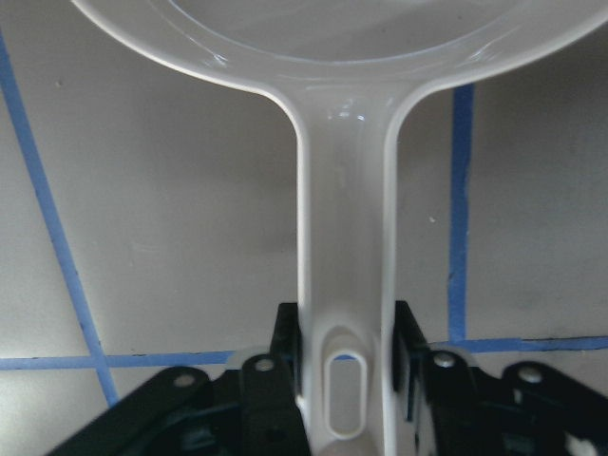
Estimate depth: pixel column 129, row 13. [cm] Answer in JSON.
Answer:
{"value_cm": 16.4}
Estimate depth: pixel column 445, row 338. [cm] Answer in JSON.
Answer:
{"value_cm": 27.4}
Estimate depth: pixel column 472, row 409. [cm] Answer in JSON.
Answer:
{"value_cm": 8.4}
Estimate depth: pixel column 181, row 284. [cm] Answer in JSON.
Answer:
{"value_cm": 27.5}
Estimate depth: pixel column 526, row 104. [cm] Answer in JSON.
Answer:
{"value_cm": 22.2}
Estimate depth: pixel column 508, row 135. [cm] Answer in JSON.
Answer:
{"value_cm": 22.8}
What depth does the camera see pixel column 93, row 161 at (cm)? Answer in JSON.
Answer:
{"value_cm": 25.1}
